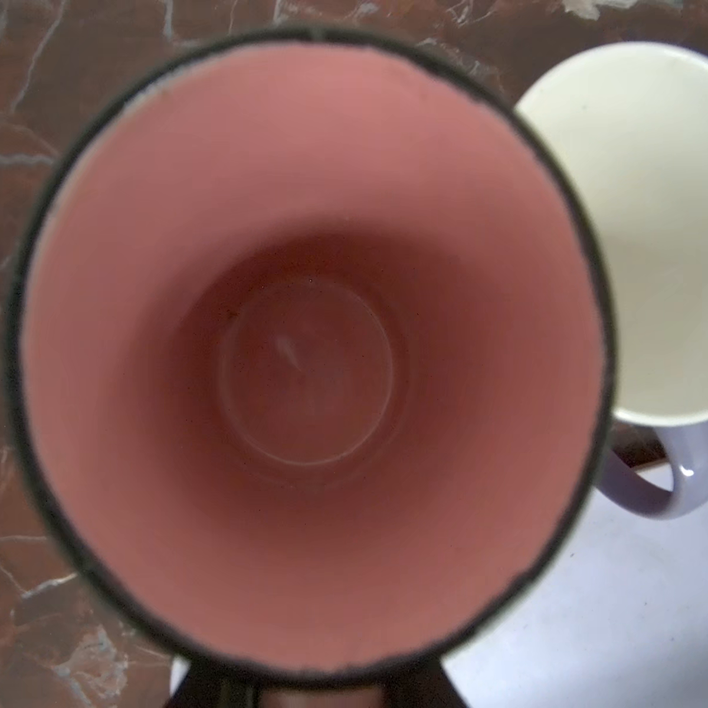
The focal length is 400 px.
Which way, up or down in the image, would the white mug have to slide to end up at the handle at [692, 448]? Down
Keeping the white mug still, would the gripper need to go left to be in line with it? No
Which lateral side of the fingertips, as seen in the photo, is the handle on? Right
